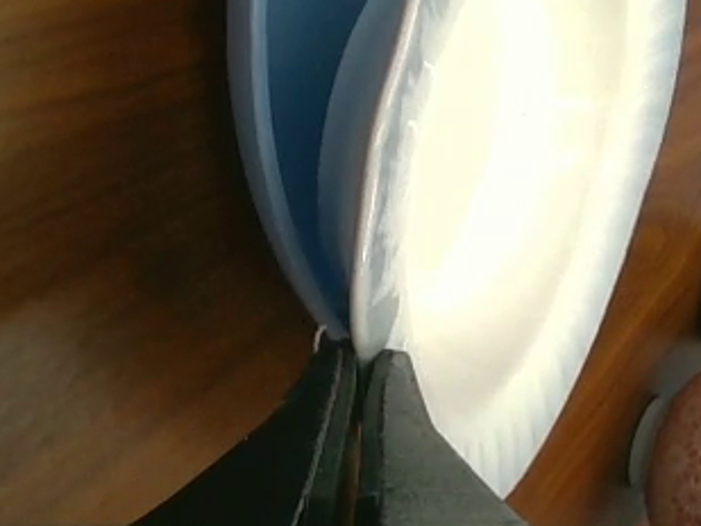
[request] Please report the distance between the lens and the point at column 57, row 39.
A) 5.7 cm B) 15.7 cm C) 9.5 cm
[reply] B)
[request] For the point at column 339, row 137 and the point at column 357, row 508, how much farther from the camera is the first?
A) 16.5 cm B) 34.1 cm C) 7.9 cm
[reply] C)
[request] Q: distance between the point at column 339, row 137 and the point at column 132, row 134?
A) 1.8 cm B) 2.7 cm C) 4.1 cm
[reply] C)
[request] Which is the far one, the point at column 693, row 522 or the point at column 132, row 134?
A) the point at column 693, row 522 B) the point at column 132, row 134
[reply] A)
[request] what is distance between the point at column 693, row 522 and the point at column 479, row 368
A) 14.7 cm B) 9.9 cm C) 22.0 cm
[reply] C)
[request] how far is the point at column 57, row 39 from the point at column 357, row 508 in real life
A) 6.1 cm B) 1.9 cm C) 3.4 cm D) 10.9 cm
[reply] D)
